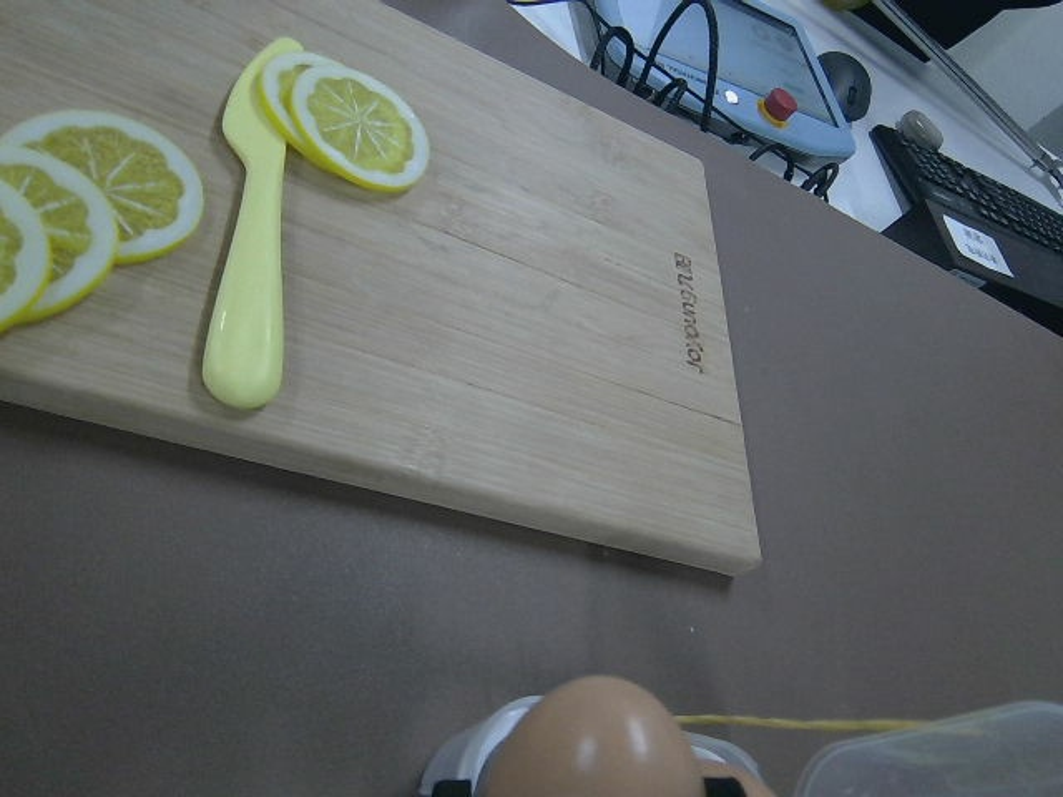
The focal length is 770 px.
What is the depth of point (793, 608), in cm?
32.1
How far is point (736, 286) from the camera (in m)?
0.417
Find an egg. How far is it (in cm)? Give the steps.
Location: (600, 738)
Edges: (509, 736), (685, 736)
Apparent size = 685 - 509 = 176 px
Actual size: about 3.7 cm
Depth = focal length * actual size / apparent size = 770 * 3.7 / 176 = 16.2 cm
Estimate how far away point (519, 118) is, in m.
0.366
